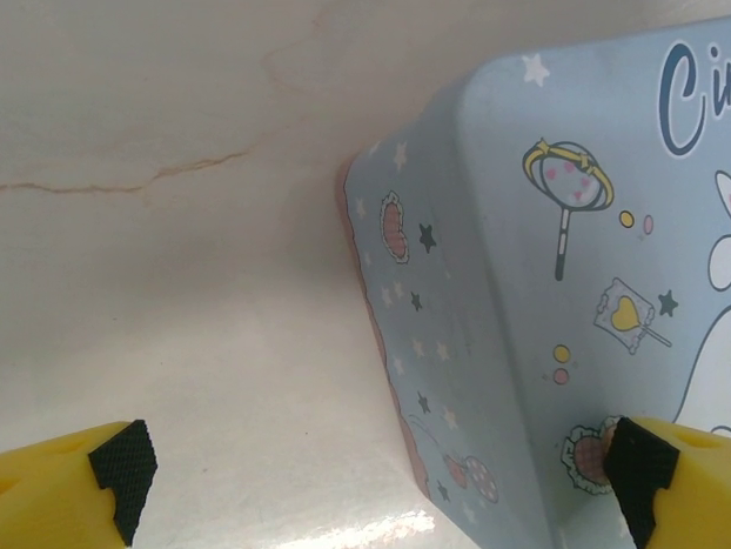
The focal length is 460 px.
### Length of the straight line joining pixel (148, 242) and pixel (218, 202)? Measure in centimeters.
It's about 2.2 centimeters.

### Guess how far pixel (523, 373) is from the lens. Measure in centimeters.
Its depth is about 8.3 centimeters.

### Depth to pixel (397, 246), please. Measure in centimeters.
Approximately 11.5 centimeters.

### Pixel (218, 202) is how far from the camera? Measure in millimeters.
Approximately 133 millimeters.

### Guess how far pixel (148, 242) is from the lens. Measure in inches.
Approximately 5.0 inches.

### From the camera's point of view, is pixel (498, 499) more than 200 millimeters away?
No

